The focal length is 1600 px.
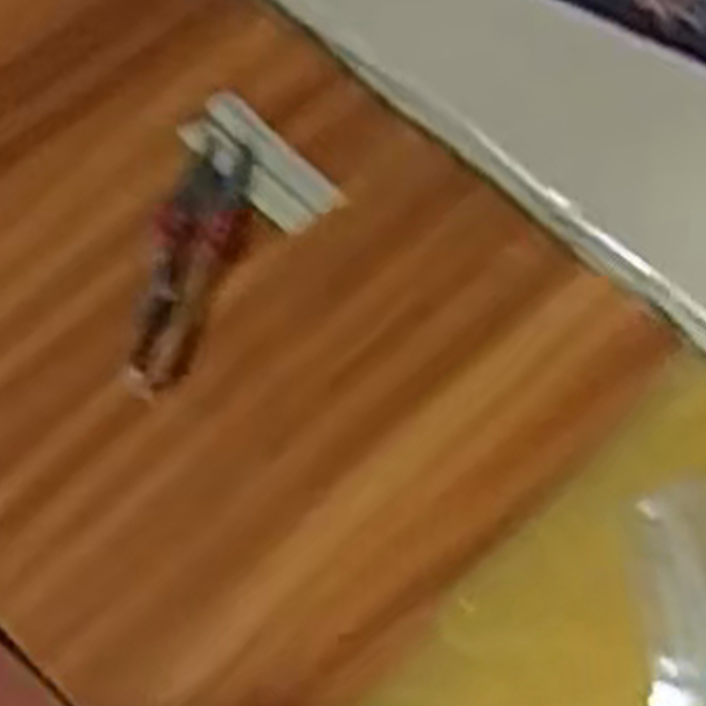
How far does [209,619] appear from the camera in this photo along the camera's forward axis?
499 mm

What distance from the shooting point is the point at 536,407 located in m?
0.531

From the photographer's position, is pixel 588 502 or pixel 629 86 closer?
pixel 588 502

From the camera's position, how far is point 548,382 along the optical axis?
0.537 meters

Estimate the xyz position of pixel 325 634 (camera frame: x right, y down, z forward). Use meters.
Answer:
(-0.008, 0.087, 0.494)

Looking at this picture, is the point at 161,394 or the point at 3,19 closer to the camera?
the point at 161,394

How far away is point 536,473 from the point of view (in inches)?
20.45

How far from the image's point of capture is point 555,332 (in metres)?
0.548

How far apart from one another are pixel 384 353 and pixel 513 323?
4.5 cm

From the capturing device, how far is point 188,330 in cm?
55.5

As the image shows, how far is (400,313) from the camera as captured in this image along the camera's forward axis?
1.823ft

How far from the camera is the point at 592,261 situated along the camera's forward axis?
0.538m

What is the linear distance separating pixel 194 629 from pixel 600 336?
0.169m

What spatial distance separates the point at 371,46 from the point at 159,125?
0.276ft

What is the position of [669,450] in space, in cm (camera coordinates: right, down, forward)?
(10.2, 3.1, 51.2)

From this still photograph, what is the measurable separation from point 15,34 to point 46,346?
0.144 m

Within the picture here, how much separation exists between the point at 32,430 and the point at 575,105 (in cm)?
22.2

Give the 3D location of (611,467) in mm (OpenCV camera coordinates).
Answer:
(83, 37, 512)

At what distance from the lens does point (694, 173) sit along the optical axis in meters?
0.558

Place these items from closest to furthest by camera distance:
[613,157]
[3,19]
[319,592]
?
1. [319,592]
2. [613,157]
3. [3,19]

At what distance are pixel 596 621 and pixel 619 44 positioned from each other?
215 millimetres

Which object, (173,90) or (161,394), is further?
(173,90)

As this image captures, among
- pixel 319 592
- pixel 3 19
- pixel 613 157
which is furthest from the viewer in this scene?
pixel 3 19
